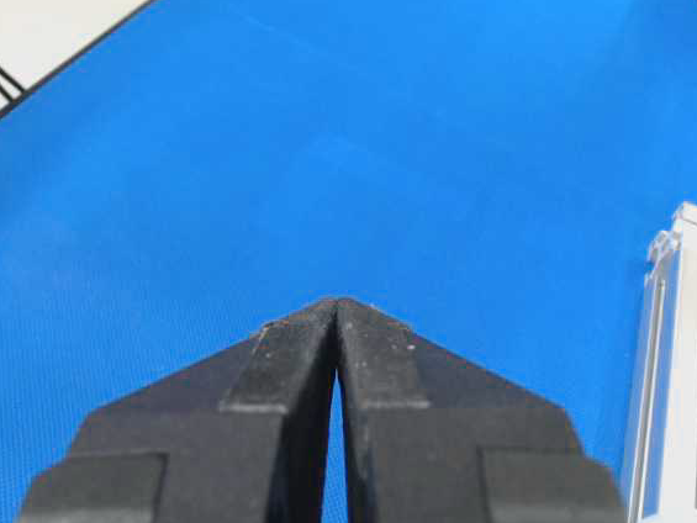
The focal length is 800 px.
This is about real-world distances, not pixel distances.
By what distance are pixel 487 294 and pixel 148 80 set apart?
0.172 m

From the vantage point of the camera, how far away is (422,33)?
1.379 feet

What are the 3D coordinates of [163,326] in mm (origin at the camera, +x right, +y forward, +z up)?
(-62, 268, -22)

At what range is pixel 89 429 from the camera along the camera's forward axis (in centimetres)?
9.0

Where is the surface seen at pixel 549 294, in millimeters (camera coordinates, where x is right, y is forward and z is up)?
(80, 319, -13)

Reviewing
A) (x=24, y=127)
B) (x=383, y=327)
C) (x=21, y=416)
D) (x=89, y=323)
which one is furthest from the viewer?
(x=24, y=127)

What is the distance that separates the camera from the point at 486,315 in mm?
304

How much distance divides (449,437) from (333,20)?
35.4 centimetres

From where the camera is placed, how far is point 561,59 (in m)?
0.434

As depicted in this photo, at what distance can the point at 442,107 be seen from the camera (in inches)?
15.07

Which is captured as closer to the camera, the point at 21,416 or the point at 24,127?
the point at 21,416

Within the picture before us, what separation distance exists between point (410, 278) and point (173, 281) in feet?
0.292

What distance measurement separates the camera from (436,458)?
82mm

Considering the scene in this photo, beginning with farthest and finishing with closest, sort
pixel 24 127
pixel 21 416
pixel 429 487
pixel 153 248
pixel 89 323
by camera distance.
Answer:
1. pixel 24 127
2. pixel 153 248
3. pixel 89 323
4. pixel 21 416
5. pixel 429 487

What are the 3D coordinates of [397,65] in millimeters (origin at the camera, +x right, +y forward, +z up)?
(24, 397, 96)

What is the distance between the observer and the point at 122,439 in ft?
0.287

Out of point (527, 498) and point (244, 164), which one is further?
point (244, 164)

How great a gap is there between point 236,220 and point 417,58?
0.497 ft

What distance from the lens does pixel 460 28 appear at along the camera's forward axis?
0.432 metres

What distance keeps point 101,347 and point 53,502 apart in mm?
185

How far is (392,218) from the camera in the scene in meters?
0.327

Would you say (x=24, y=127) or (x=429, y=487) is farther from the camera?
(x=24, y=127)

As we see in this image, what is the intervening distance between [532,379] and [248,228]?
0.390 feet
